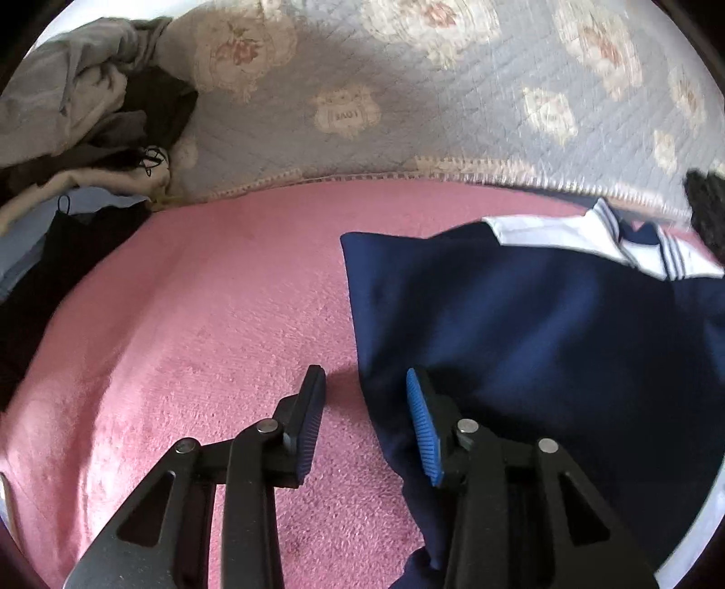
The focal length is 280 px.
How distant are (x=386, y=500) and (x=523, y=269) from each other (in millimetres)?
140

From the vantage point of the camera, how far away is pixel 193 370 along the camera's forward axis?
0.134 meters

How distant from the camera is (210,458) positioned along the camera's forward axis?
0.065 meters

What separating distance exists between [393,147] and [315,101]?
0.134m

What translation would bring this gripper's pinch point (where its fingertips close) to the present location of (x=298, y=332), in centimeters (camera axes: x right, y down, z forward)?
(-3.3, -1.9, 1.6)

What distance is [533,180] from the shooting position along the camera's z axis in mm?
277

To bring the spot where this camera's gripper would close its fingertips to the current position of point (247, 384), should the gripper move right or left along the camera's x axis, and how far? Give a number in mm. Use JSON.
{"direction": "left", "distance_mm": 57}

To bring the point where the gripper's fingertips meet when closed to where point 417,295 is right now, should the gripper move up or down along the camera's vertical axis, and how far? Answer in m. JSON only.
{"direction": "up", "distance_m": 0.038}

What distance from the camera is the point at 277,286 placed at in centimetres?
17.3

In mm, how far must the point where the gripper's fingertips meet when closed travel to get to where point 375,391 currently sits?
14

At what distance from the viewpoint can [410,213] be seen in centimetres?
22.6

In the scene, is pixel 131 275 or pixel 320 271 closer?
pixel 320 271

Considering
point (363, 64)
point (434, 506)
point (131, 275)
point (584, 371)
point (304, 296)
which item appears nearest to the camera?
point (434, 506)

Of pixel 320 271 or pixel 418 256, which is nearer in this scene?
pixel 418 256

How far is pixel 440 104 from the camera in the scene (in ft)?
0.959

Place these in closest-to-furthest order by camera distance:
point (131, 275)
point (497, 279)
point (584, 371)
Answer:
point (584, 371), point (497, 279), point (131, 275)

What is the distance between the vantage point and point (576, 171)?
0.268 metres

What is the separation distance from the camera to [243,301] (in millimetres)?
167

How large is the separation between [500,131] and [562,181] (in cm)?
10.6

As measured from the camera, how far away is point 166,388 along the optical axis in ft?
0.416

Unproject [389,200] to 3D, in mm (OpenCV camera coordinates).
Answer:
(26, -95, 247)

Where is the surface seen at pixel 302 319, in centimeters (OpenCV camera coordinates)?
(-3.2, 0.9, 15.2)

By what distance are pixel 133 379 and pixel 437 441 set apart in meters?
0.183

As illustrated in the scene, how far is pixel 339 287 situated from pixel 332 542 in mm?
135

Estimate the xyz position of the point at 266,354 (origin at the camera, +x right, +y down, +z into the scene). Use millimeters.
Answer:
(-49, 27, 139)

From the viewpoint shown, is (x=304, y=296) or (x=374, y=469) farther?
(x=304, y=296)

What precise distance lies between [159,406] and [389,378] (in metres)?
0.129
